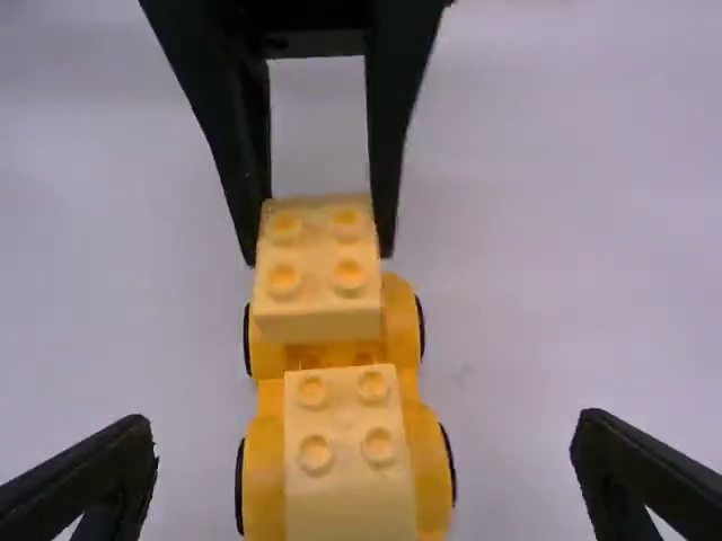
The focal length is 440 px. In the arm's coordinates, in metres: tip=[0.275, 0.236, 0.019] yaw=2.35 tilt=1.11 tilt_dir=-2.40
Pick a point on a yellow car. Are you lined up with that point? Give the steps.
Yellow car: at (263, 472)
Spot straight below the gripper: (360, 465)
Offset right in the picture ≈ -0.025 m
Offset up in the picture ≈ -0.001 m
Picture right, in the arm's axes = (cos(yaw), sin(yaw)) = (cos(2.35), sin(2.35)) = (-0.703, 0.711)
Picture up, in the arm's axes = (-sin(yaw), cos(yaw)) = (-0.711, -0.703)
Move = offset right × picture right + offset up × picture up = -0.025 × (-0.703, 0.711) + (-0.001) × (-0.711, -0.703) = (0.018, -0.017) m
Goal = tip + move = (0.275, 0.236) + (0.018, -0.017) = (0.293, 0.219) m
Distance to move = √(0.018² + (-0.017)²) = 0.025 m
Lined up (within 0.02 m)? 0.025 ≥ 0.02, so no
